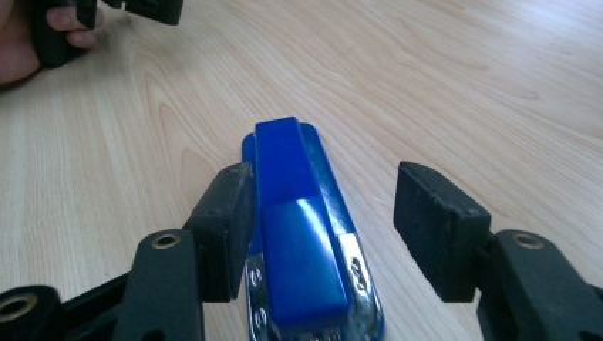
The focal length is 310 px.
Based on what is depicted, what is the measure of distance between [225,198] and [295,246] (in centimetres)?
3.4

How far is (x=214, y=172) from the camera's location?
195mm

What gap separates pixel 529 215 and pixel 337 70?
0.537 feet

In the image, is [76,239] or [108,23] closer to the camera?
[76,239]

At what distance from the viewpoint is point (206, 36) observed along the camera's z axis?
30.1 centimetres

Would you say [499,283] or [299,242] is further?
[299,242]

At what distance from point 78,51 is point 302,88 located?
235 millimetres

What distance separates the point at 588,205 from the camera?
158mm

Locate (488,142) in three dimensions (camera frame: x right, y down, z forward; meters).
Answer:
(0.116, -0.017, 0.188)

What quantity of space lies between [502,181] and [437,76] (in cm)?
9.9

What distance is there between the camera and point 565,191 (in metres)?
0.164

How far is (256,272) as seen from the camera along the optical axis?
13.9cm

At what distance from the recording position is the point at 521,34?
0.830ft

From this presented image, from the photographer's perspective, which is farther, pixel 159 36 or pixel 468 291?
pixel 159 36

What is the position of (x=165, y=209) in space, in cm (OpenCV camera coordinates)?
(-7.9, 2.3, 18.2)

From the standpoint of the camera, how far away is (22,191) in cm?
20.2

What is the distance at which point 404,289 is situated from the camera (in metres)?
0.142

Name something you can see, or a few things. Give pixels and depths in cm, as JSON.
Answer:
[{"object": "blue stapler", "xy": [285, 164], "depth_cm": 13.0}]
